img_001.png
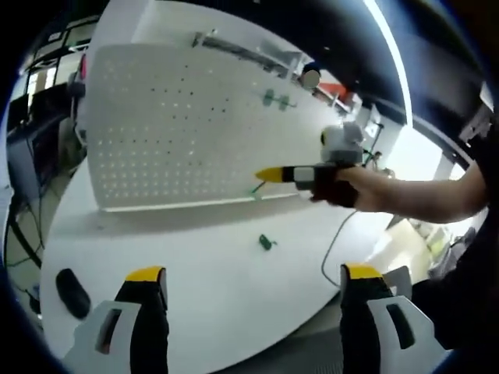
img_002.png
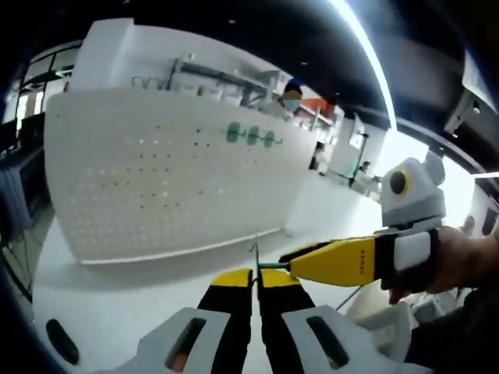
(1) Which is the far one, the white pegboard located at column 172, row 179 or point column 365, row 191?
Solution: point column 365, row 191
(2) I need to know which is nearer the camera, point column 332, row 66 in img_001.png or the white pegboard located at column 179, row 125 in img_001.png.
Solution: the white pegboard located at column 179, row 125 in img_001.png
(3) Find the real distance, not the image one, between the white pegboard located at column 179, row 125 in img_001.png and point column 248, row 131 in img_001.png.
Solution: 166 mm
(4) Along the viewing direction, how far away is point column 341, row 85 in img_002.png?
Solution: 2905 mm
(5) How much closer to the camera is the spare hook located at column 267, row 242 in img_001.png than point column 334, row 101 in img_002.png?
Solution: 3369 mm
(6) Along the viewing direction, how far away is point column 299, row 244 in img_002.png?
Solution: 558 mm
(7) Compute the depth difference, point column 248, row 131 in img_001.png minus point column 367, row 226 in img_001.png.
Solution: -260 mm
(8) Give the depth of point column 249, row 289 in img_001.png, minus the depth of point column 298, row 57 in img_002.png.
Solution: -2060 mm
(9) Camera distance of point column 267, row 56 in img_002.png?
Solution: 2473 mm
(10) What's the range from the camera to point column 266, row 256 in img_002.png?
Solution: 469 mm
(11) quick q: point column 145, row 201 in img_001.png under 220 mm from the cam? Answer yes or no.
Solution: no
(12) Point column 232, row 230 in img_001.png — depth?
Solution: 408 mm
